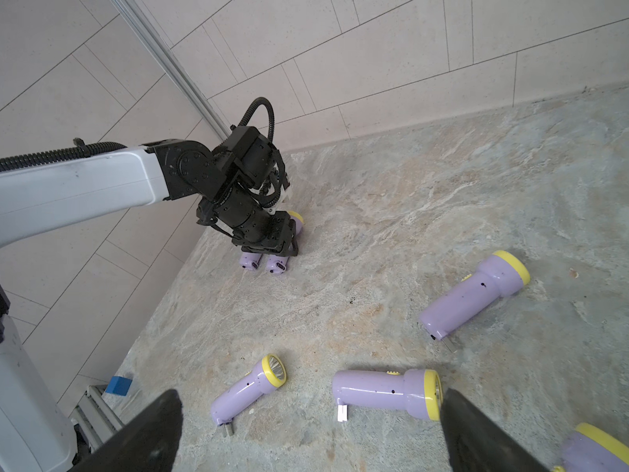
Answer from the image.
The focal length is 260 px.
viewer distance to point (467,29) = 44.8 centimetres.
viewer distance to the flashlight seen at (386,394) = 28.9 centimetres.
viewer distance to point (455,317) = 31.2 centimetres.
